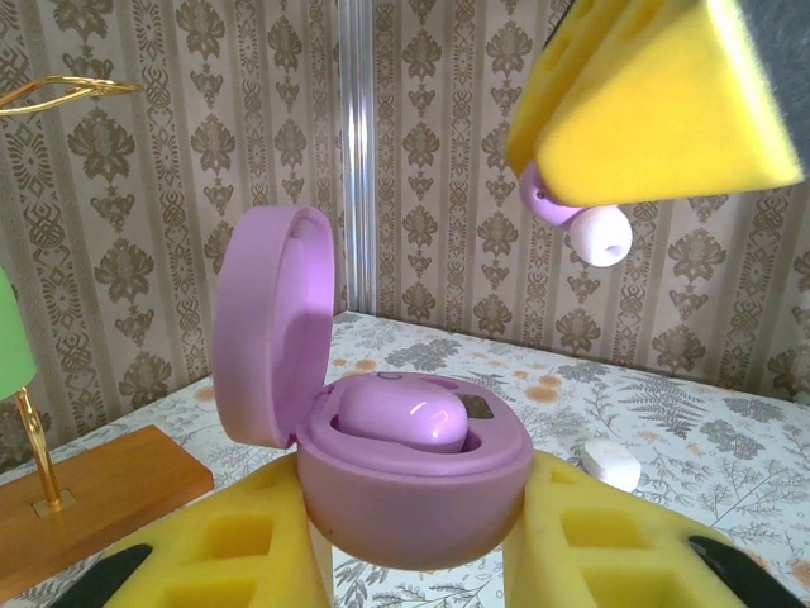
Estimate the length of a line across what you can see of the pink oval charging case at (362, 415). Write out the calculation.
True size ~ 5.6 cm
Endpoints: (221, 269), (491, 549)
Size in pixels = sqrt((491 - 221)**2 + (549 - 269)**2) = 389 px
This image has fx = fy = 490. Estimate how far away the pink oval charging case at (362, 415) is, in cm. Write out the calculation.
Distance = focal length * true size / size in pixels = 490 * 5.6 / 389 = 7.1 cm
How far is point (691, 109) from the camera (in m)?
0.07
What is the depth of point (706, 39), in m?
0.07
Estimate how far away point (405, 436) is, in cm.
7.3
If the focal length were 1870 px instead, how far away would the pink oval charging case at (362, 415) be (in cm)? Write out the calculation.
Distance = focal length * true size / size in pixels = 1870 * 5.6 / 389 = 26.9 cm
